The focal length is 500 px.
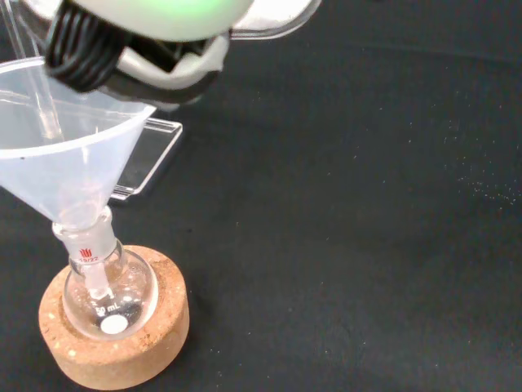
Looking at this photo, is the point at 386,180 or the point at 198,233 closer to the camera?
the point at 198,233

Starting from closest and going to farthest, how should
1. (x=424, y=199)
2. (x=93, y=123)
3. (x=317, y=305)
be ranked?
(x=93, y=123) < (x=317, y=305) < (x=424, y=199)

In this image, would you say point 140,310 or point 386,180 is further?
point 386,180

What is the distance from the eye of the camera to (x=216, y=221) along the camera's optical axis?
35.8 centimetres

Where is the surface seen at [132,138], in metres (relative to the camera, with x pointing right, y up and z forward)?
(-0.050, 0.022, 0.190)

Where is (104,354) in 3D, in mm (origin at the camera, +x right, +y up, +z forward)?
(-79, -79, 251)

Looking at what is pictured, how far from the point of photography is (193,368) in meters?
0.28

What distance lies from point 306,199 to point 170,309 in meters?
0.15

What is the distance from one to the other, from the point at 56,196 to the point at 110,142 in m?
0.03

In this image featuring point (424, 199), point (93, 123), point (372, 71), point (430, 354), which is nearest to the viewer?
point (93, 123)

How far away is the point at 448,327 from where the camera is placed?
0.30 metres

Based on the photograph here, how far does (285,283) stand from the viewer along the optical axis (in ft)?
1.05

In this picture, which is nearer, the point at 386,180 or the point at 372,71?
the point at 386,180

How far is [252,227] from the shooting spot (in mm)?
355

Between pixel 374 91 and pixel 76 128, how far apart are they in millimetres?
344

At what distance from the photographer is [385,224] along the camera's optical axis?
361 mm

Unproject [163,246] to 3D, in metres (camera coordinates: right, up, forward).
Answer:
(-0.068, -0.034, 0.339)

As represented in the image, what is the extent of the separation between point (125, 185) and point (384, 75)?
292 millimetres

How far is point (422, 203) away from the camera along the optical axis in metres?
0.38

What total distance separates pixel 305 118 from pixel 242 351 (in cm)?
24.0

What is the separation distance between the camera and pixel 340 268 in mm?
330

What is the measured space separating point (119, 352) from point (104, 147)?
0.12 metres

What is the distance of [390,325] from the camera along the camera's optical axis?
0.983 ft
